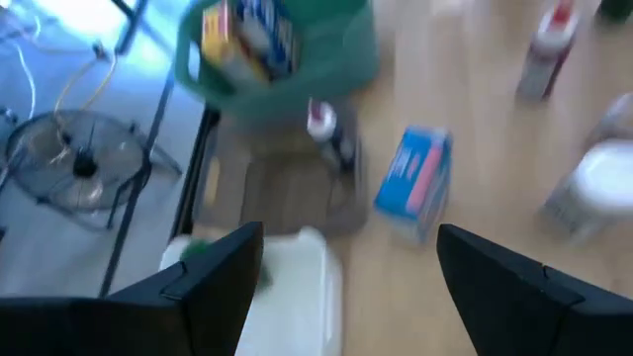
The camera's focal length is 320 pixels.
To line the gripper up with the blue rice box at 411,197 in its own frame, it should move 0.06 meters right and 0.04 meters down.
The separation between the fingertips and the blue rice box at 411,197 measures 0.14 meters.
